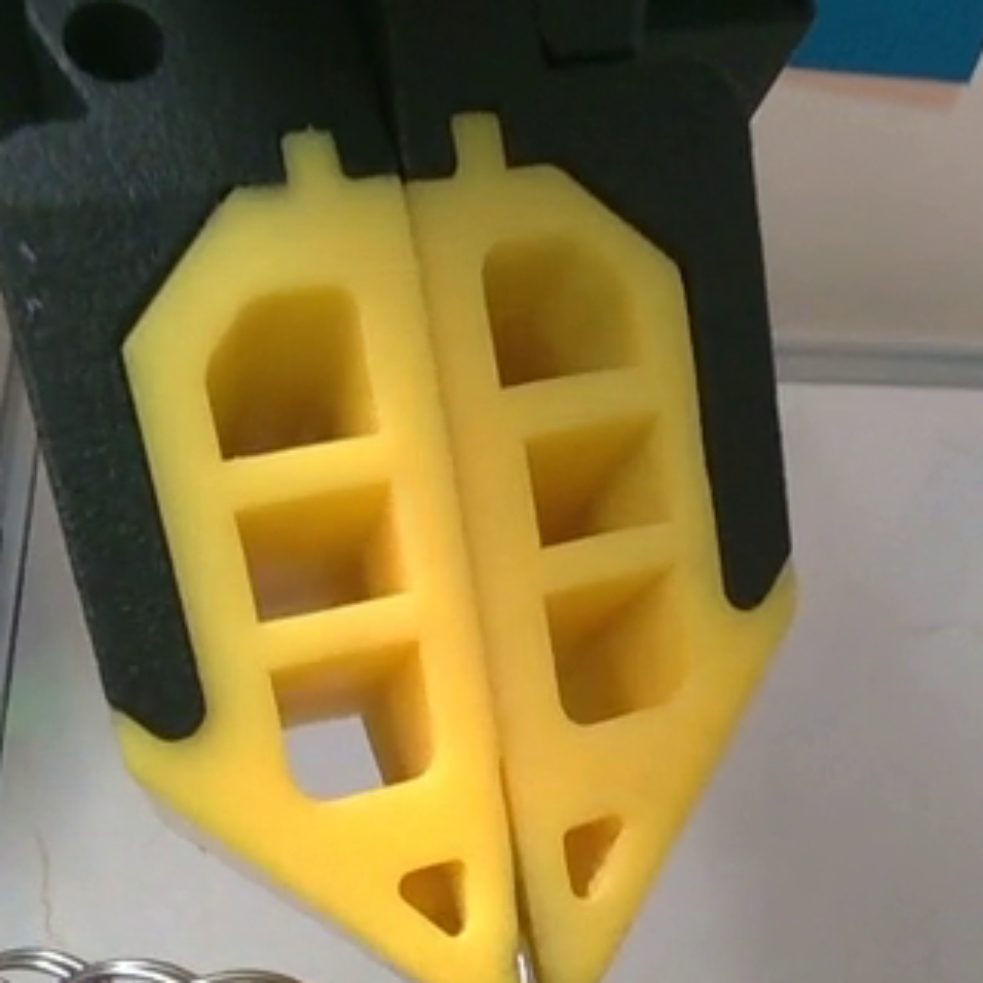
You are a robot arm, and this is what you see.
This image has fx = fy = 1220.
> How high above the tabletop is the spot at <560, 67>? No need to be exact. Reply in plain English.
Its height is 360 millimetres.
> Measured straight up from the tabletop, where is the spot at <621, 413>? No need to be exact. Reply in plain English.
Its height is 343 millimetres.
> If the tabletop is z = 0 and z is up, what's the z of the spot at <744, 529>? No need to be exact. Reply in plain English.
It's 337 millimetres up.
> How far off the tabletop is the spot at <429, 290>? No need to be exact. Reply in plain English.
Its height is 350 millimetres.
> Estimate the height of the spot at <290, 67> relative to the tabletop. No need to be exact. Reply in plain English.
Its height is 359 millimetres.
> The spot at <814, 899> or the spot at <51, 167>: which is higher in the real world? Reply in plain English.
The spot at <51, 167> is higher.
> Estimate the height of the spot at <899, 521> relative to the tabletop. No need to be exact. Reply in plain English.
Its height is 0 millimetres.
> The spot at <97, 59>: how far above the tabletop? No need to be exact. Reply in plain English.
Its height is 358 millimetres.
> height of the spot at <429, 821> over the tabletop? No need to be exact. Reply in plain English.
Its height is 324 millimetres.
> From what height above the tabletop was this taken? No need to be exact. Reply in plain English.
The camera is at 397 millimetres.
